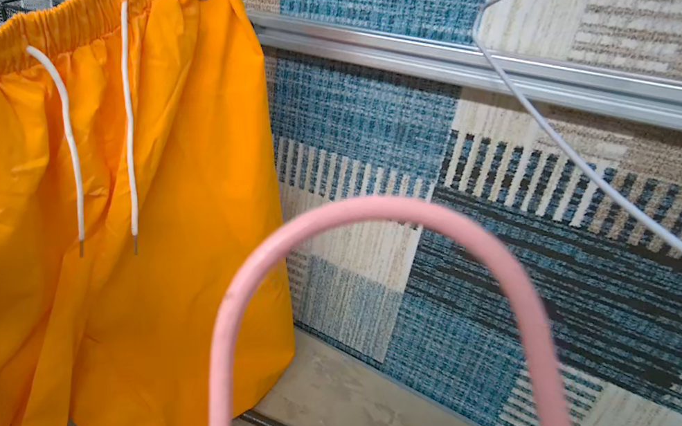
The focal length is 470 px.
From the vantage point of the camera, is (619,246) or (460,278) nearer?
(619,246)

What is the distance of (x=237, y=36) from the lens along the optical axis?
1.315 feet

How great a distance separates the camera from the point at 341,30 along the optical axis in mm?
499

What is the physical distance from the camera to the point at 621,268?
0.527 m

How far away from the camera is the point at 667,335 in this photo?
21.02 inches

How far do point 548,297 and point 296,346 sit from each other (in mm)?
299

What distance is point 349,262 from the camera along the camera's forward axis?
2.126 feet

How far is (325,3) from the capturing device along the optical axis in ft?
1.738

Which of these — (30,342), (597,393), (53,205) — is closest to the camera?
(53,205)

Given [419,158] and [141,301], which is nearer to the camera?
[141,301]

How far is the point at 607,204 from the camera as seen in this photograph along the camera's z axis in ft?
1.677

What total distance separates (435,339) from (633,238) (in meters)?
0.227

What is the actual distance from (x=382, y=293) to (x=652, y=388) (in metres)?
0.268

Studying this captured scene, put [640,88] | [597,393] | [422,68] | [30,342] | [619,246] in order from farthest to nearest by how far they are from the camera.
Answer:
[597,393] → [619,246] → [422,68] → [640,88] → [30,342]

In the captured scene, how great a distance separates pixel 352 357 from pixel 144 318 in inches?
13.07

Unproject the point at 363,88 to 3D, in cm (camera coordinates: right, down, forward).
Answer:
(2.0, -13.2, 55.6)

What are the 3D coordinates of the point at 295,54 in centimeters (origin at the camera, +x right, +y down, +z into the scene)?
(-5.8, -17.8, 56.9)

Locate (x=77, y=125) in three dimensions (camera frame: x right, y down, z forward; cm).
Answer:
(-19.4, -6.2, 31.0)

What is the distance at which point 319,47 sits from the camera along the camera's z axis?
51.3 centimetres

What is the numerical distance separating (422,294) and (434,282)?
2.3cm

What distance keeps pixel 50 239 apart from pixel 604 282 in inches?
20.54

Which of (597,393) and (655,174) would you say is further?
(597,393)

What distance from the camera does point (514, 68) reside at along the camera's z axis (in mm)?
455
